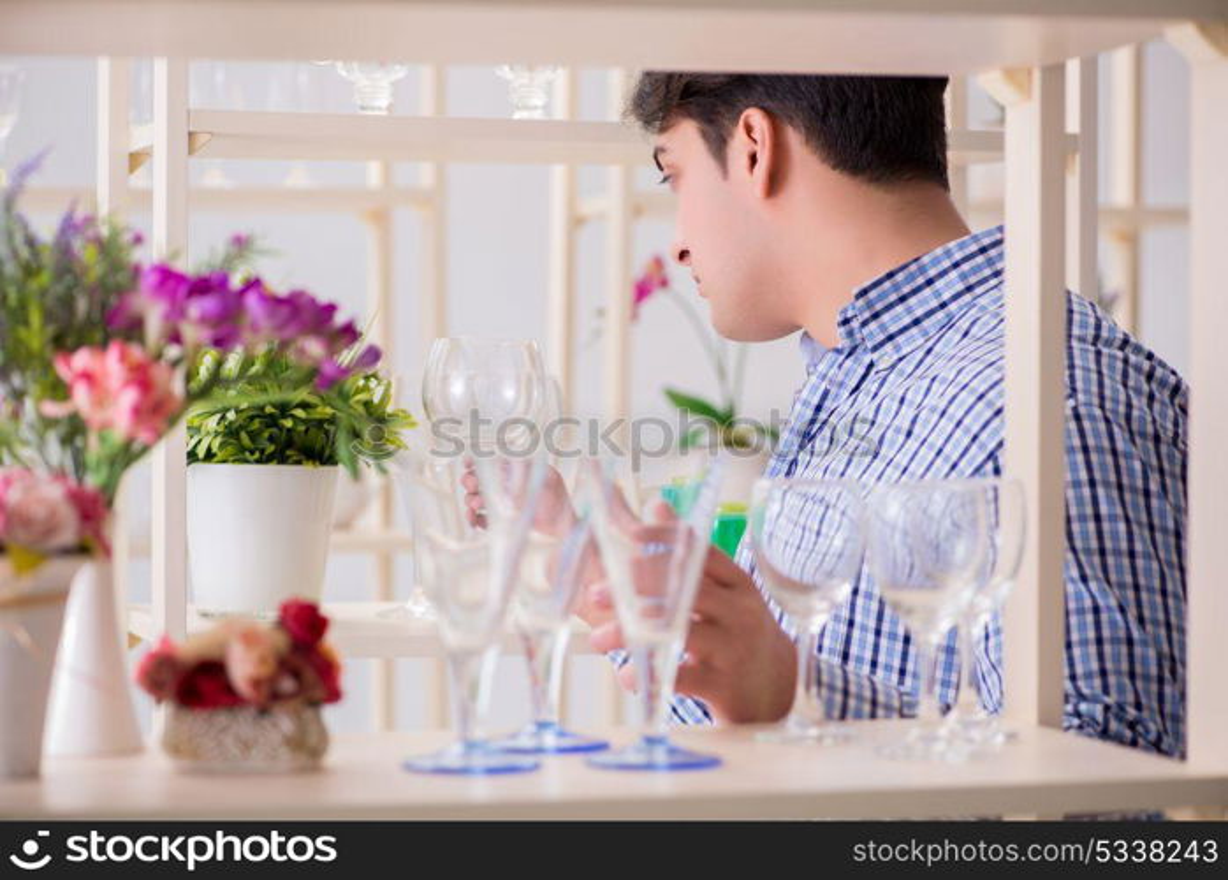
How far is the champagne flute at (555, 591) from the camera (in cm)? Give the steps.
Edges: (555, 465), (553, 755)
Real size: about 16.2 cm
Size in the image = sqrt((555 - 553)^2 + (755 - 465)^2) = 290 px
Focal length: about 3680 px
Distance from the camera = focal length * real size / size in the image = 3680 * 16.2 / 290 = 205.6 cm
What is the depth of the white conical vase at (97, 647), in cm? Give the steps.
Edges: (94, 561), (92, 757)
Real size: about 11.2 cm
Size in the image = sqrt((94 - 92)^2 + (757 - 561)^2) = 196 px
Distance from the camera = focal length * real size / size in the image = 3680 * 11.2 / 196 = 210.3 cm
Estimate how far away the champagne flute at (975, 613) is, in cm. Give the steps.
Edges: (994, 478), (979, 746)
Real size: about 15.7 cm
Size in the image = sqrt((994 - 979)^2 + (746 - 478)^2) = 268 px
Distance from the camera = focal length * real size / size in the image = 3680 * 15.7 / 268 = 215.6 cm
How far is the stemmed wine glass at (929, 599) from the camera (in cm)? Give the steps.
Edges: (925, 480), (925, 756)
Real size: about 15.8 cm
Size in the image = 756 - 480 = 276 px
Distance from the camera = focal length * real size / size in the image = 3680 * 15.8 / 276 = 210.7 cm
